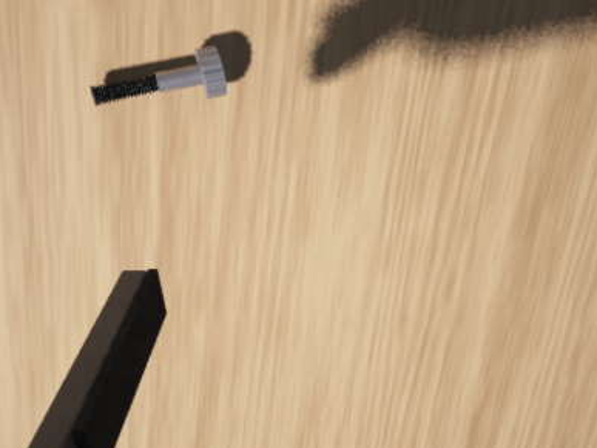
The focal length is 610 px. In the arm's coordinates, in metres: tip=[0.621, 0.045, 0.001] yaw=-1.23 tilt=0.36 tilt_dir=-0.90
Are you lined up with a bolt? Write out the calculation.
Bolt: at (170, 81)
Spot straight below the gripper: (283, 147)
Offset right in the picture ≈ -0.033 m
Offset up in the picture ≈ 0.027 m
Picture right, in the arm's axes = (cos(yaw), sin(yaw)) = (cos(-1.23), sin(-1.23)) = (0.334, -0.942)
Picture up, in the arm's axes = (-sin(yaw), cos(yaw)) = (0.942, 0.334)
Move = offset right * picture right + offset up * picture up = -0.033 * (0.334, -0.942) + 0.027 * (0.942, 0.334) = (0.014, 0.040) m
Target = tip + move = (0.621, 0.045) + (0.014, 0.040) = (0.635, 0.085) m
Length of the move = sqrt(0.014^2 + 0.040^2) = 0.042 m
Lined up (within 0.02 m)? 0.042 >= 0.02, so no
